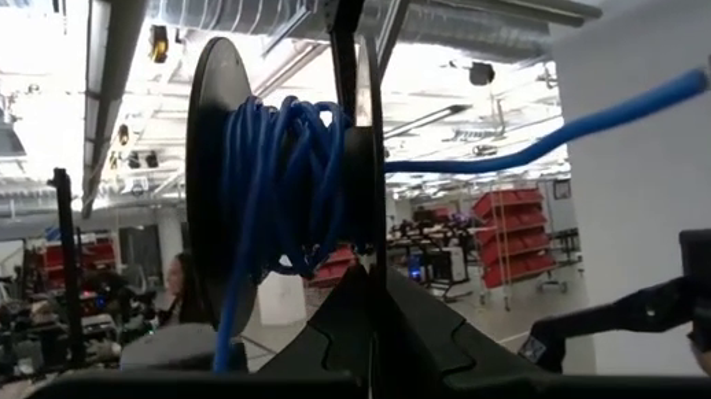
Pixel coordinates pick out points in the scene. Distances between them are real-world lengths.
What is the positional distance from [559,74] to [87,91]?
331.5 cm

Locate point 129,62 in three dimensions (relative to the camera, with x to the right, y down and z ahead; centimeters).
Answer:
(-113.8, -69.1, 218.7)

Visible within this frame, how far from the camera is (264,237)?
0.107 meters

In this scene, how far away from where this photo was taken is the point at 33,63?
326.6 centimetres

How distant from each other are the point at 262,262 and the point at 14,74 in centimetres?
428.4

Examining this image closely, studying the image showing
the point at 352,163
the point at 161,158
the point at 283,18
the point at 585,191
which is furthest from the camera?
the point at 161,158

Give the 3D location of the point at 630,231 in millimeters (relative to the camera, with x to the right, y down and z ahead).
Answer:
(1971, 229, 3260)

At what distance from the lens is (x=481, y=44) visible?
141.02 inches

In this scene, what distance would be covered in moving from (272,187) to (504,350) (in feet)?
0.199

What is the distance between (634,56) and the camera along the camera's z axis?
308.6 centimetres

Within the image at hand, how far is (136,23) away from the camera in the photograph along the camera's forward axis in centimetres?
180.2

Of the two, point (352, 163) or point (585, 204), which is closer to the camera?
point (352, 163)

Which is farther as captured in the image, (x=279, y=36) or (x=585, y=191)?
(x=585, y=191)

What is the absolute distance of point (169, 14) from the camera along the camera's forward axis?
2.432 meters

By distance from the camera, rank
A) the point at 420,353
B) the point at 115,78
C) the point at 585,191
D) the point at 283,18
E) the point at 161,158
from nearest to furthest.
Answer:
the point at 420,353 → the point at 115,78 → the point at 283,18 → the point at 585,191 → the point at 161,158

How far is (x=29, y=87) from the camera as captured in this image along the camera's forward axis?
11.389 ft

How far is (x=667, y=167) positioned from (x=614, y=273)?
0.859 metres

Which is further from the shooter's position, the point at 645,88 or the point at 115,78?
the point at 645,88

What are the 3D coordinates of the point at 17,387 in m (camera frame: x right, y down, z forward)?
(-1.636, 0.910, 2.026)

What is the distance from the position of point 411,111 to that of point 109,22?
3.537 m

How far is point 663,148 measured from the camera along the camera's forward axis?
9.959 ft

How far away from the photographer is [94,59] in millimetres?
2098

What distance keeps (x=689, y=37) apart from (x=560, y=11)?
0.794 m
